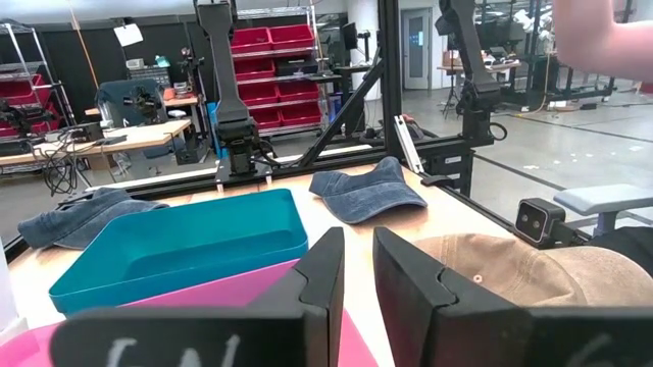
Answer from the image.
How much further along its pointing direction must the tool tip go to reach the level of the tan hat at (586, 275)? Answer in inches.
5.9 in
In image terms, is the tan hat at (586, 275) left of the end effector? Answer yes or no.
no
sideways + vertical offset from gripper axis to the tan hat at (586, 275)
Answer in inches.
right: 8.5 in; down: 4.6 in
